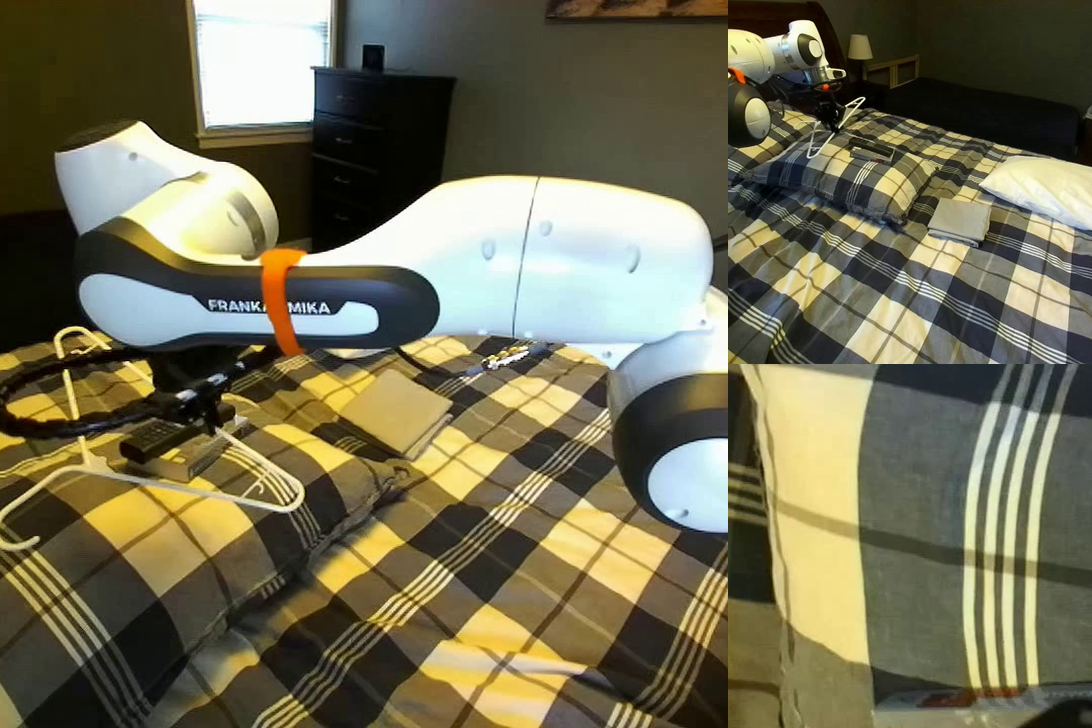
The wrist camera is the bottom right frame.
<question>Depth of the spot at 878,394 from the viewer in millimeters? Return JSON.</question>
<answer>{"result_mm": 361}</answer>
<question>In this picture, how far from the camera is the spot at 964,519 in millimeters? Return JSON.</question>
<answer>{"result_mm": 341}</answer>
<question>Does the camera see the spot at 822,505 at a greater distance than the spot at 1071,480? Return JSON.</question>
<answer>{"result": true}</answer>
<question>Is distance camera to the spot at 919,423 smaller than 150 millimeters? Return JSON.</question>
<answer>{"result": false}</answer>
